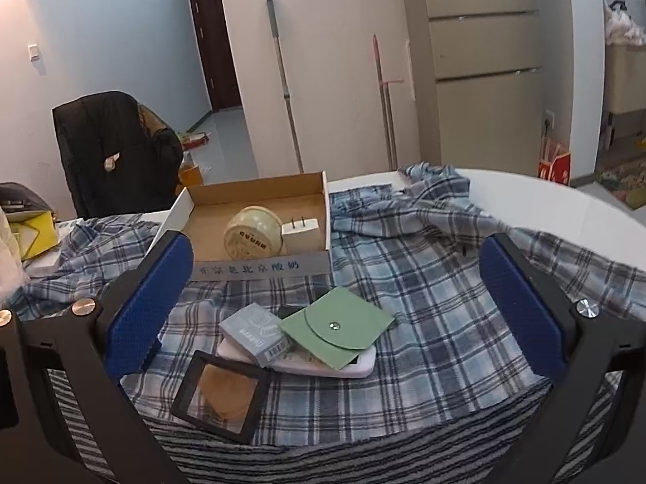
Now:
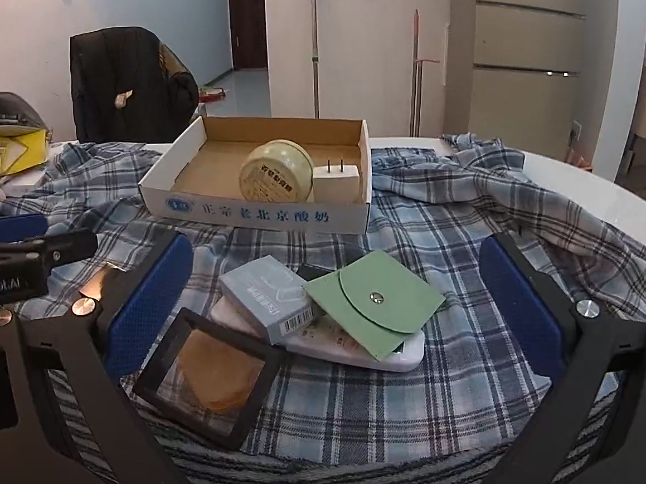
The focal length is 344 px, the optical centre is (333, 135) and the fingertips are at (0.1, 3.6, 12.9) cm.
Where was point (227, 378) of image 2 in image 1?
[233, 395]
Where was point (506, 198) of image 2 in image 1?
[446, 226]
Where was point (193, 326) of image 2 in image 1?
[205, 362]
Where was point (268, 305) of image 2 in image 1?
[255, 340]
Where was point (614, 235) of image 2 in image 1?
[541, 247]
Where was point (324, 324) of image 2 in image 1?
[299, 349]
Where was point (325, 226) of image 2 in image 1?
[298, 271]
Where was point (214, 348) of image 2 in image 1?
[222, 376]
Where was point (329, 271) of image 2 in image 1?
[299, 309]
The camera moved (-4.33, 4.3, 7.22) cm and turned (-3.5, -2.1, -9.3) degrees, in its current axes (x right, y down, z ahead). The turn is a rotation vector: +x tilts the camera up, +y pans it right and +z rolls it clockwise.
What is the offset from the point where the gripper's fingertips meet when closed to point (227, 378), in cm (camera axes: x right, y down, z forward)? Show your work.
In image 1: (233, 395)
Lens distortion: too large to triangulate
Depth ≈ 15.8 cm
Right of the camera ≈ -6.2 cm
Down from the camera ≈ 14.3 cm
Offset = (right, down, depth) − fingertips = (-6.2, 14.3, 15.8) − (0.1, 3.6, 12.9) = (-6.3, 10.7, 2.9) cm
Between the fingers? no
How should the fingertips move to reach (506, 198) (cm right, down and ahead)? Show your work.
In image 1: (446, 226)
Lens distortion: too large to triangulate
Depth ≈ 30.9 cm
Right of the camera ≈ 17.4 cm
Down from the camera ≈ 6.3 cm
Offset = (right, down, depth) − fingertips = (17.4, 6.3, 30.9) − (0.1, 3.6, 12.9) = (17.3, 2.7, 18.0) cm
Between the fingers? no
